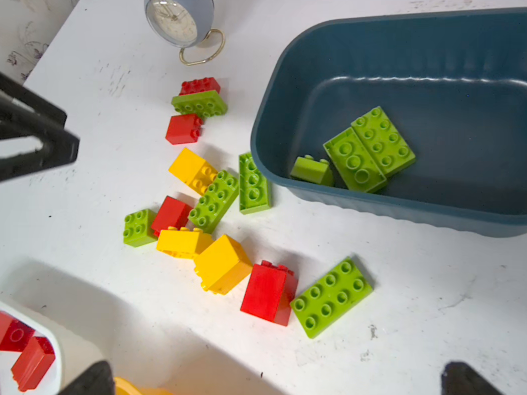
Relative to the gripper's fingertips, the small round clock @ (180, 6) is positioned 11.3 cm left, 8.6 cm up and 40.7 cm forward.
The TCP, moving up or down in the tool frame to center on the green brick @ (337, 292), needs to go 10.8 cm down.
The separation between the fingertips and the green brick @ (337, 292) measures 19.0 cm.
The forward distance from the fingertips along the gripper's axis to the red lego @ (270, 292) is 14.7 cm.
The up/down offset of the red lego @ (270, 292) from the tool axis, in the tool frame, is 10.8 cm down.
